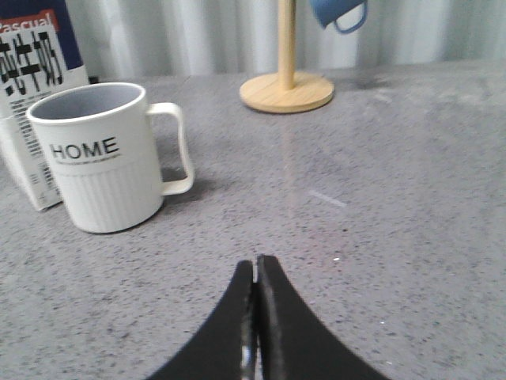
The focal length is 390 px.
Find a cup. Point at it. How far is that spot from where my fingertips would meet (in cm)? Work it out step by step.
Where the fingertips would meet: pixel (260, 287), depth ~ 11.7 cm
Cup: pixel (92, 128), depth ~ 26.2 cm
Forward = object depth - fingertip depth = 26.2 - 11.7 = 14.5 cm
Right of the fingertips ~ -10.9 cm
Down from the fingertips ~ -6.7 cm
Total distance = sqrt(forward**2 + right**2 + down**2) = sqrt(14.5**2 + (-10.9)**2 + (-6.7)**2) = 19.3 cm
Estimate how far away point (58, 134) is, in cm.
26.2
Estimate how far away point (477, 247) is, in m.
0.26
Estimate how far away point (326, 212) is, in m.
0.31
